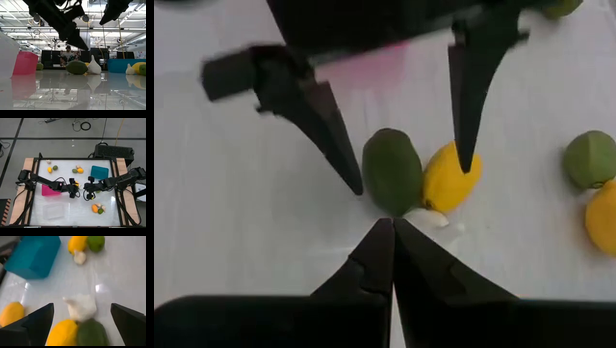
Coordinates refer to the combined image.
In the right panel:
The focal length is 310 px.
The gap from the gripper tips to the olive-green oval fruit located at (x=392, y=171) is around 0.145m.
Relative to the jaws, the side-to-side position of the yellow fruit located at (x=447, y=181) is 0.058m right.
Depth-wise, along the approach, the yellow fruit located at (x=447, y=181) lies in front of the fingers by 0.144m.
